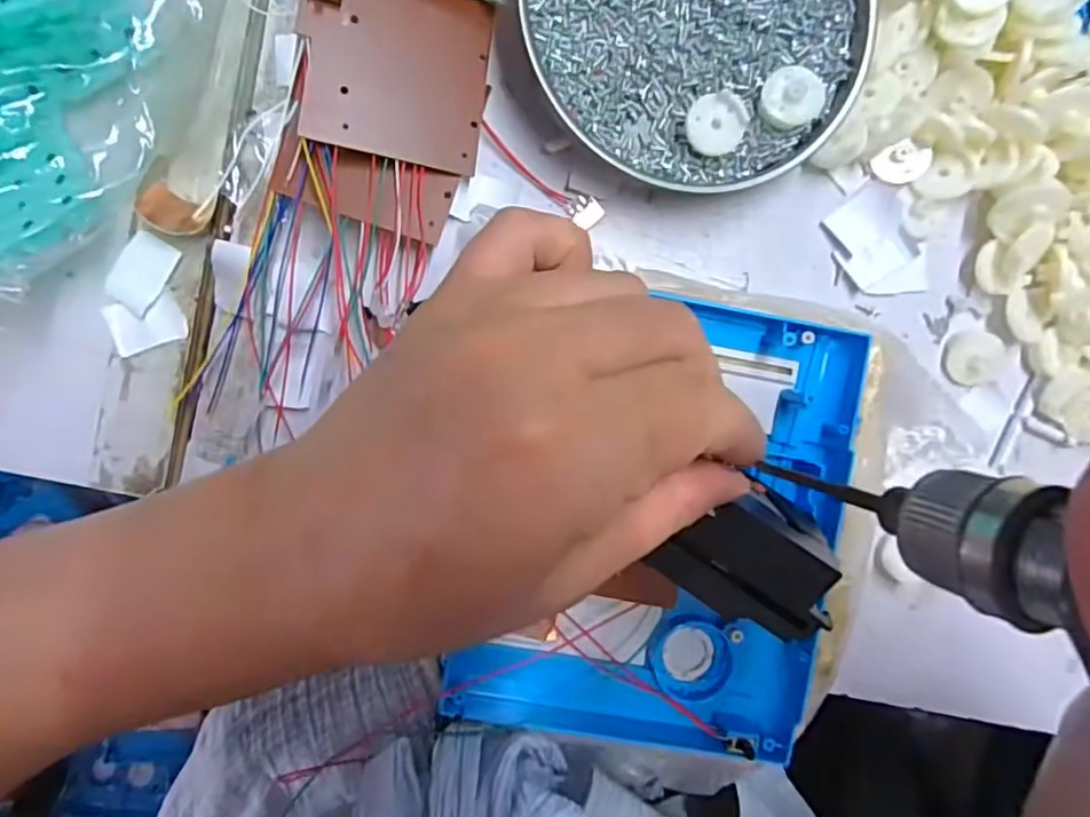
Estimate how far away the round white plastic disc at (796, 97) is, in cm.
24.9
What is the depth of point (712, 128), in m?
0.249
